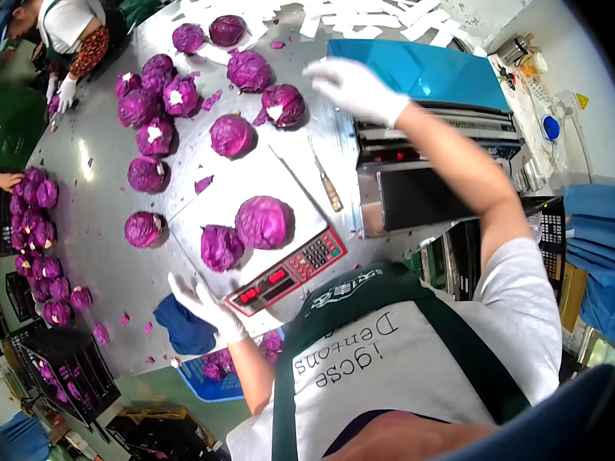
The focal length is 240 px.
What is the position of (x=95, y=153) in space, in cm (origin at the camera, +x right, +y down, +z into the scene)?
(-72.7, -27.4, 53.7)

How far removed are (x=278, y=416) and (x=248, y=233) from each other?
11.61 inches

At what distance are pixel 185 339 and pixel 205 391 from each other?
2.186ft

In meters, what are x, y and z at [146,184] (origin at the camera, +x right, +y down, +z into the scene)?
(-0.411, -0.120, 0.497)

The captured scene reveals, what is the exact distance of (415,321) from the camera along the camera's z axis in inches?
8.96

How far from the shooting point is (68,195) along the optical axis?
1.792ft

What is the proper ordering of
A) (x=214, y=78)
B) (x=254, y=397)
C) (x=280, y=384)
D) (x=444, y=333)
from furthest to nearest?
(x=214, y=78), (x=254, y=397), (x=280, y=384), (x=444, y=333)

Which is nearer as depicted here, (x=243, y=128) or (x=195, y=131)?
(x=243, y=128)

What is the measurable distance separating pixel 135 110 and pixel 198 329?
2.002 ft

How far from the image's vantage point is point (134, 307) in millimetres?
592

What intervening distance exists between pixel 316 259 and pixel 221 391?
3.195 ft

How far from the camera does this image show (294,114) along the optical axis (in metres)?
0.490

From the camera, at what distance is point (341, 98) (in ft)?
0.904

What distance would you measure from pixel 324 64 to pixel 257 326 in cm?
62.1

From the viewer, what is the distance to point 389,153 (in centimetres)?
44.9

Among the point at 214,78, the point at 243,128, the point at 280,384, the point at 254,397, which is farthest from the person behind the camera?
the point at 214,78

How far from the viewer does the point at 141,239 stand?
495 millimetres

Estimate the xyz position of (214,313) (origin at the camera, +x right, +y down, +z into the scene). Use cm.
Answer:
(-16.1, 14.8, 37.6)

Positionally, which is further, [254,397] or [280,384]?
[254,397]

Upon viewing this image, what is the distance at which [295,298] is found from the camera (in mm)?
602

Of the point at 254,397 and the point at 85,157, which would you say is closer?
the point at 254,397

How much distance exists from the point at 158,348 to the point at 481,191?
92.9 centimetres

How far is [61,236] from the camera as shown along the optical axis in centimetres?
57.6
